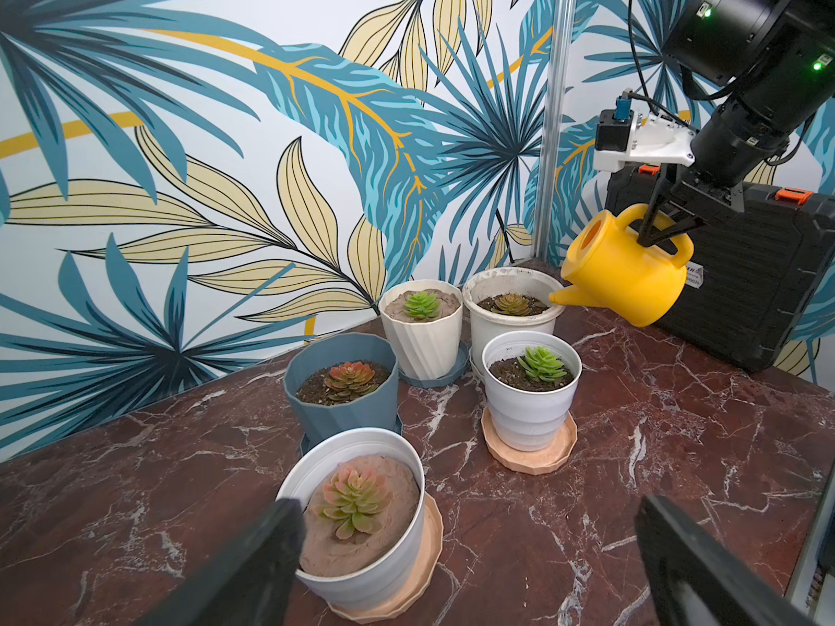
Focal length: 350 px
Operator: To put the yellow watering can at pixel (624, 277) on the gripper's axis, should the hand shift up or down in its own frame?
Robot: Down
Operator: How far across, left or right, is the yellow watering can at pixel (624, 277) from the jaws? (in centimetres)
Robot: Right: 18.5 cm
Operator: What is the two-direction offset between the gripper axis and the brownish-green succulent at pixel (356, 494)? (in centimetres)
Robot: Left: 10.0 cm, down: 18.8 cm
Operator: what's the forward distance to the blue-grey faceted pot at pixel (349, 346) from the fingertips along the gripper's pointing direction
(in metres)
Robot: About 0.362 m
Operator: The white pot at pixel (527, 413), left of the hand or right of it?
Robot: Right
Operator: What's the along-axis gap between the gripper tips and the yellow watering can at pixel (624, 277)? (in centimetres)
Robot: About 32.9 cm
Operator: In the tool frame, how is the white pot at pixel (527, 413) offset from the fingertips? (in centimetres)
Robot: Right: 7.1 cm, down: 21.1 cm, forward: 26.9 cm
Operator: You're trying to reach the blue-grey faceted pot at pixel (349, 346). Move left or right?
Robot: Left
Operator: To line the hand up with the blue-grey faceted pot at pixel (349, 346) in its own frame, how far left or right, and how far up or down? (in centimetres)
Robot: Left: 17.0 cm, down: 17.9 cm
